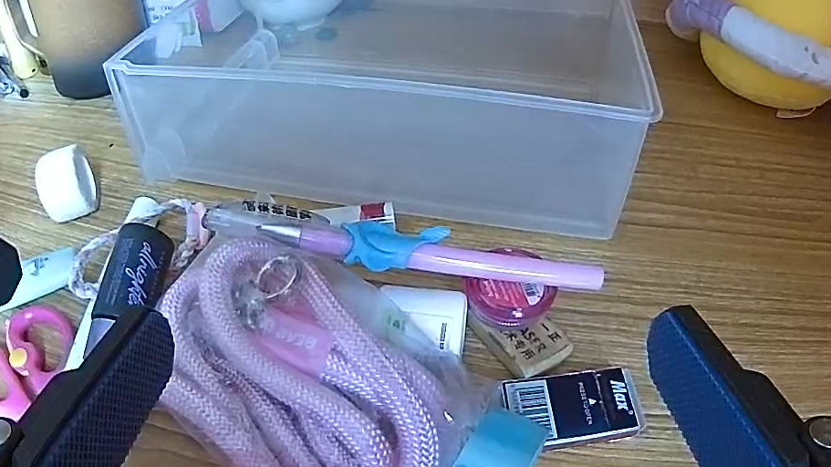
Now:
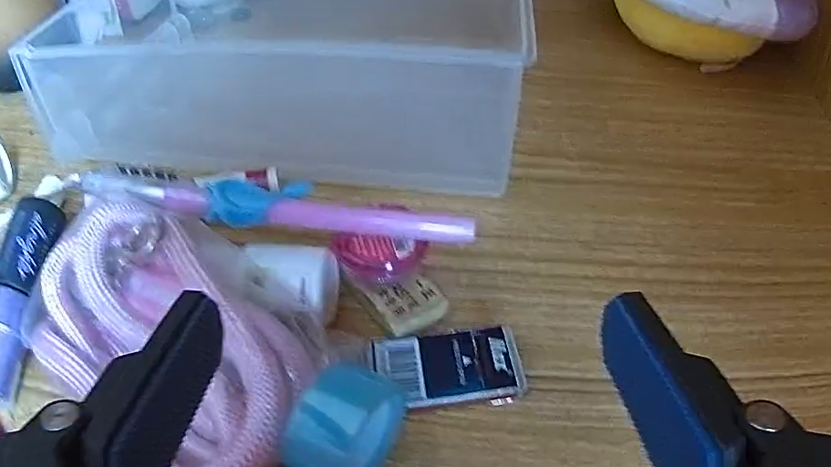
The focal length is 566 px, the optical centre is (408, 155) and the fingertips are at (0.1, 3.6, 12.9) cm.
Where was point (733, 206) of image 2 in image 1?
[812, 254]
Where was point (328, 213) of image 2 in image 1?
[465, 260]
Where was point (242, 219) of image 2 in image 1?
[382, 263]
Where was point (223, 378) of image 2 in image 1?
[372, 423]
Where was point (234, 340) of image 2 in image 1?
[383, 385]
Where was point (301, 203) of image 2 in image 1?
[440, 250]
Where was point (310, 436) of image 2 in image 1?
out of view
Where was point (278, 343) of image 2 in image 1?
[426, 389]
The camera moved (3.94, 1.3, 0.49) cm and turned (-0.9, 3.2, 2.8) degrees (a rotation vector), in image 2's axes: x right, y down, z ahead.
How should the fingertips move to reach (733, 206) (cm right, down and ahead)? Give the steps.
Same point in image 1: (812, 254)
Lens distortion: too large to triangulate
Depth by eye ≈ 23.8 cm
Right of the camera ≈ 15.6 cm
Down from the camera ≈ 2.4 cm
From the fingertips = (right, down, depth) − fingertips = (15.6, 2.4, 23.8) − (0.1, 3.6, 12.9) = (15.5, -1.2, 10.9) cm
Between the fingers? no
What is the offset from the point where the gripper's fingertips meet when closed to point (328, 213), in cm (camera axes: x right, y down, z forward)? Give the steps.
Same point in image 1: (465, 260)
Lens distortion: small
Corrected for the turn = (465, 260) rotated by (0.9, -3.2, -2.8) degrees = (438, 248)
Parallax in x = 438 − 328 = 110 px
Pixels from centre = 438 − 408 = 30 px
Depth = (focal length × move right − pixels from centre × move ahead) / parallax = (566 × 3.94 − 30 × 0.49) / 110 = (2230.04 − 14.7) / 110 = 2215.34 / 110 = 20.1 cm
Right of the camera = (x − centre x) × depth / focal length = (328 − 408) × 20.1 / 566 = -2.8 cm
Down from the camera = (y − centre y) × depth / focal length = (213 − 155) × 20.1 / 566 = 2.1 cm
From the fingertips = (right, down, depth) − fingertips = (-2.8, 2.1, 20.1) − (0.1, 3.6, 12.9) = (-2.9, -1.5, 7.2) cm
Between the fingers? no
